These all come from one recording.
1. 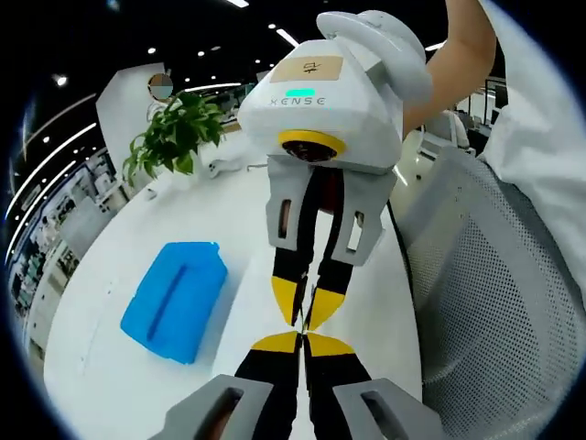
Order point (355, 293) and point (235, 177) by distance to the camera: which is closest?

Point (355, 293).

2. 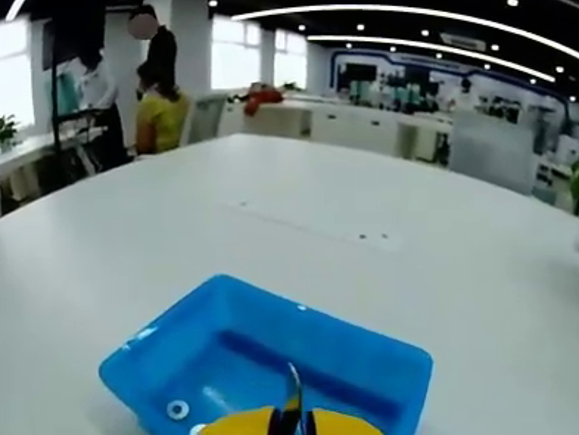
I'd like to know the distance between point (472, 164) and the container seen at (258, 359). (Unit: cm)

142.6 cm.

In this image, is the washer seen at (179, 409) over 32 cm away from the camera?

No.

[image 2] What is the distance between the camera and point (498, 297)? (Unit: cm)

29.5 cm.

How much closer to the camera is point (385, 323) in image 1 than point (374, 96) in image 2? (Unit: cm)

472.5 cm.

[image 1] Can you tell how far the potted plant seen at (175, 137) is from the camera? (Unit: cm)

37.8 cm.

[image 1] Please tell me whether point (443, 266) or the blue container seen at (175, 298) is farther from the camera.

The blue container seen at (175, 298).

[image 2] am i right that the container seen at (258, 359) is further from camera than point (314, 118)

No.

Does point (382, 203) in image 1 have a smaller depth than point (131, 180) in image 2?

Yes.

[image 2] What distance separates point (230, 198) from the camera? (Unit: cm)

52.6 cm.

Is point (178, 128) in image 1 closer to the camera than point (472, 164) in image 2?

Yes.

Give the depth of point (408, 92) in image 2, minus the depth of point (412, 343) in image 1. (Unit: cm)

449.5 cm.

